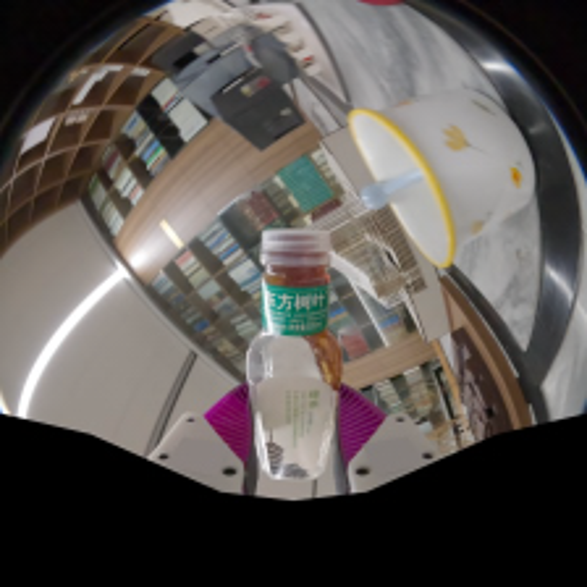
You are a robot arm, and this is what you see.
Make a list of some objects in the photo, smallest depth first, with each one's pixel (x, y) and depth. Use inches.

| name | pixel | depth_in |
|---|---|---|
| book | [184, 119] | 56.0 |
| book | [142, 140] | 59.1 |
| book | [158, 153] | 62.8 |
| book | [137, 192] | 71.2 |
| book | [216, 242] | 82.4 |
| book | [231, 247] | 83.3 |
| book | [237, 255] | 84.8 |
| book | [187, 260] | 87.5 |
| book | [200, 276] | 91.1 |
| book | [210, 289] | 94.1 |
| book | [224, 307] | 98.9 |
| wooden bookshelf | [229, 313] | 100.1 |
| book | [355, 344] | 104.3 |

